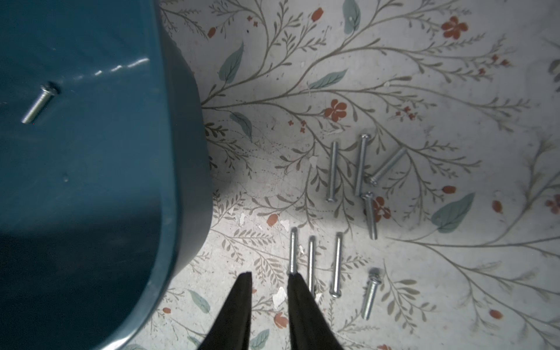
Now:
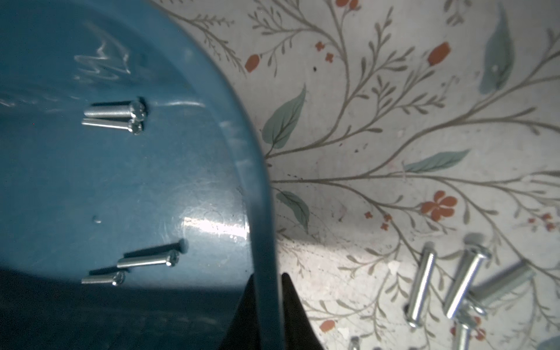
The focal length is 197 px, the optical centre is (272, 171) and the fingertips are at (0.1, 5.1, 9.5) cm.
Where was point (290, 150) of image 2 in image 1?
[236, 83]
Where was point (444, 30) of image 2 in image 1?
[318, 1]
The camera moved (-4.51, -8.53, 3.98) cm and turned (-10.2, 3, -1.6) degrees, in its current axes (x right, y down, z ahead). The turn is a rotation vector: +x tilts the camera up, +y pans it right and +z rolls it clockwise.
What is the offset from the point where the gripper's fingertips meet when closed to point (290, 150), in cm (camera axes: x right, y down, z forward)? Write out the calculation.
In image 1: (236, 83)
Lens distortion: small
Without the rotation = (236, 83) rotated by (10.2, -3, 1.6) degrees = (224, 34)
Parallax in y = 34 - 150 = -116 px
Pixels from centre = 34 - 171 = -137 px
Depth = (focal length * move down - pixels from centre * move ahead) / parallax = (197 * (-8.53) - (-137) * 3.98) / (-116) = (-1680.41 - (-545.26)) / (-116) = -1135.15 / (-116) = 9.8 cm
Right of the camera = (x - centre x) * depth / focal length = (290 - 272) * 9.8 / 197 = 0.9 cm
Down from the camera = (y - centre y) * depth / focal length = (150 - 171) * 9.8 / 197 = -1.0 cm
Offset = (right, down, depth) - fingertips = (0.9, -1.0, 9.8) - (0.1, 5.1, 9.5) = (0.8, -6.1, 0.3) cm
Would the fingertips close on that exact spot? no
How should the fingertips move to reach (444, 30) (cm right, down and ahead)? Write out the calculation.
In image 1: (318, 1)
Lens distortion: small
Without the rotation = (318, 1) rotated by (10.2, -3, 1.6) degrees = (321, -68)
Parallax in x = 321 - 444 = -123 px
Pixels from centre = 321 - 272 = 49 px
Depth = (focal length * move right - pixels from centre * move ahead) / parallax = (197 * (-4.51) - 49 * 3.98) / (-123) = (-888.47 - 195.02) / (-123) = -1083.49 / (-123) = 8.8 cm
Right of the camera: about 7.7 cm
Down from the camera: about -5.9 cm
Offset = (right, down, depth) - fingertips = (7.7, -5.9, 8.8) - (0.1, 5.1, 9.5) = (7.6, -11.0, -0.7) cm
Would the fingertips close on that exact spot? no
